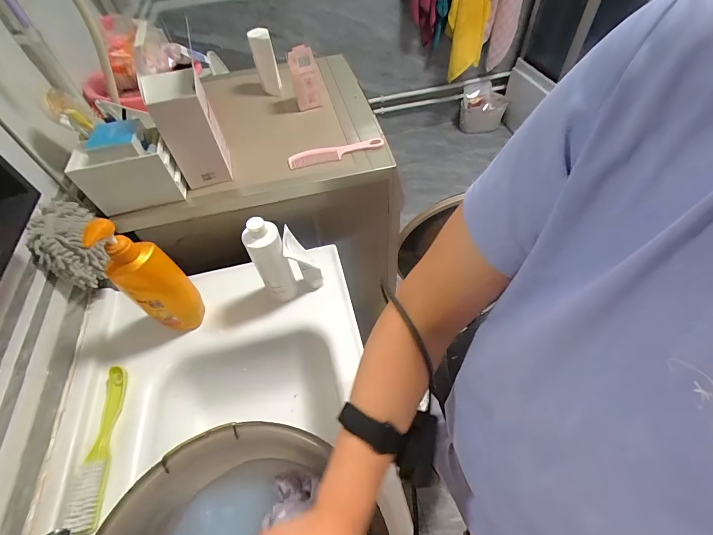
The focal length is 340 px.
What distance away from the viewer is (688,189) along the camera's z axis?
6.32 inches

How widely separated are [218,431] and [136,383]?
233 millimetres

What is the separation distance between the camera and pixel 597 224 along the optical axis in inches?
7.56

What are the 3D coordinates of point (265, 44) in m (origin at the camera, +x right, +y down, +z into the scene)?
(-0.218, -0.535, 0.810)

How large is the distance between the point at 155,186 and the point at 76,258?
182 millimetres

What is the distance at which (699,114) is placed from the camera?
0.153 m

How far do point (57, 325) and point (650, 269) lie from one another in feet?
2.614

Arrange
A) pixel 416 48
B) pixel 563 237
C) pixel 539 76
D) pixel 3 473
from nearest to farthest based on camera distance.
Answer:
pixel 563 237 < pixel 3 473 < pixel 416 48 < pixel 539 76

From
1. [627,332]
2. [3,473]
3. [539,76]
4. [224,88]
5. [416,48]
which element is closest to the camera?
[627,332]

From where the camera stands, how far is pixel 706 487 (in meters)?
0.158

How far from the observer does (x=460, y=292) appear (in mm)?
307

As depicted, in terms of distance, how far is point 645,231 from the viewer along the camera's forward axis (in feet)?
0.580

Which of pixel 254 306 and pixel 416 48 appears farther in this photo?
pixel 416 48

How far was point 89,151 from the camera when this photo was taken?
57.0 cm

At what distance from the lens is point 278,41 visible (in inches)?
60.52

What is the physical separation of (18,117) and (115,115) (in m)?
0.157

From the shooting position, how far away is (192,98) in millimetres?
576

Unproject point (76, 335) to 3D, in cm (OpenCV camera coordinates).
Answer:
(-50.9, 12.3, 61.5)

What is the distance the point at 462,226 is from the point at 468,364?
130mm

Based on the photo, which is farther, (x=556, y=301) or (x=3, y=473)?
(x=3, y=473)

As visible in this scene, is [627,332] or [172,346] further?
[172,346]

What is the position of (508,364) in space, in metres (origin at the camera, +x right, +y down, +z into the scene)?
(0.116, 0.074, 0.257)

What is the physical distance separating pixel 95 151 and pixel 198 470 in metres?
0.541
